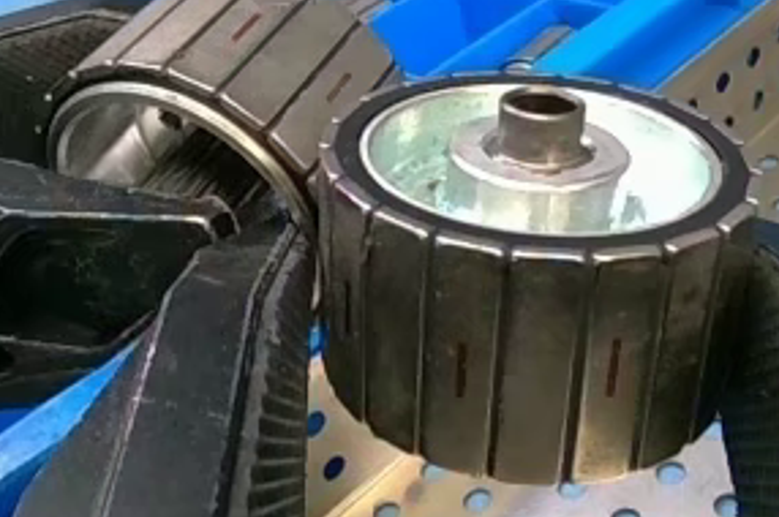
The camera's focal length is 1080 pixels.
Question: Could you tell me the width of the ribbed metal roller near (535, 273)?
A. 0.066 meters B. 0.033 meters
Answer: B.

